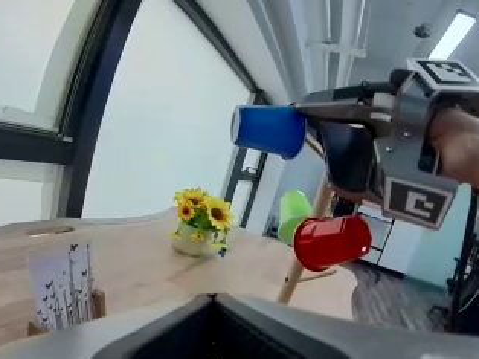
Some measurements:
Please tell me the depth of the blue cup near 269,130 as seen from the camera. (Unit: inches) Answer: 10.3 in
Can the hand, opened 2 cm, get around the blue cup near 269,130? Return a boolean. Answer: false
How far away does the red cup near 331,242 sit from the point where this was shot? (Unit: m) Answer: 0.243 m
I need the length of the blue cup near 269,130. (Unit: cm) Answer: 8.9 cm
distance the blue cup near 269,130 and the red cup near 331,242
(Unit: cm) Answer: 14.9 cm
